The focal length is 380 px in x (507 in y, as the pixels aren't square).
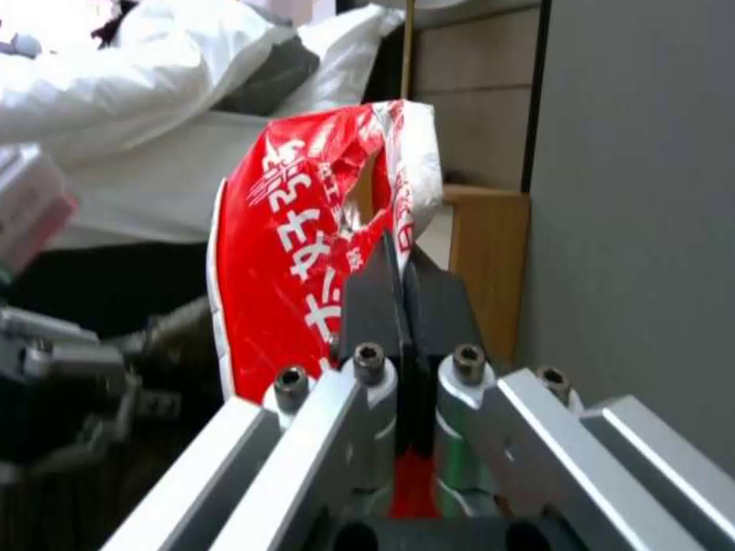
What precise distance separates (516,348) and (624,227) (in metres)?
0.302

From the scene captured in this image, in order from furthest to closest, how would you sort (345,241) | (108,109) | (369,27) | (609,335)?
(369,27) → (609,335) → (108,109) → (345,241)

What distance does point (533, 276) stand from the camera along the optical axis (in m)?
0.861

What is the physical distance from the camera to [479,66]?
916 mm

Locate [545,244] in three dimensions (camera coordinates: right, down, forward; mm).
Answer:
(391, -50, 839)

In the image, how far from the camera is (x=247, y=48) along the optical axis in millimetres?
790

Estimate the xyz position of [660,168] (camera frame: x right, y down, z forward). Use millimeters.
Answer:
(523, -144, 678)

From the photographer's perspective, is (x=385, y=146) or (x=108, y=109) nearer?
(x=385, y=146)

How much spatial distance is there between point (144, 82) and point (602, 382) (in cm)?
95.4

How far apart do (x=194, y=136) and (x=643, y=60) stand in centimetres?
83.6

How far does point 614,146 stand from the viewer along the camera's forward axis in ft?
2.388

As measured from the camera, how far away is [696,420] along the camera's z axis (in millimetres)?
668

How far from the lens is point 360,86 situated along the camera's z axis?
102.1cm

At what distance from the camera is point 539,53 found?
812 millimetres

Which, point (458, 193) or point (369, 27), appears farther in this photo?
point (369, 27)

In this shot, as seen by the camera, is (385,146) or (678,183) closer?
(385,146)

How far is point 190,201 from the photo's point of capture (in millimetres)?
735

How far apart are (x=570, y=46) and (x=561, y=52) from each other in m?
0.019

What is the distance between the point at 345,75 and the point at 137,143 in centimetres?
53.0

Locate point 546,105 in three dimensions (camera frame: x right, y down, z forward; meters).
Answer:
(0.381, -0.272, 0.812)

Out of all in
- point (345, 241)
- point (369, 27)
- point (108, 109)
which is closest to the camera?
point (345, 241)

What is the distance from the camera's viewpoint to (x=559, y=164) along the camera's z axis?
80.3cm

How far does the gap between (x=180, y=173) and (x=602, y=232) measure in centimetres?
82.3
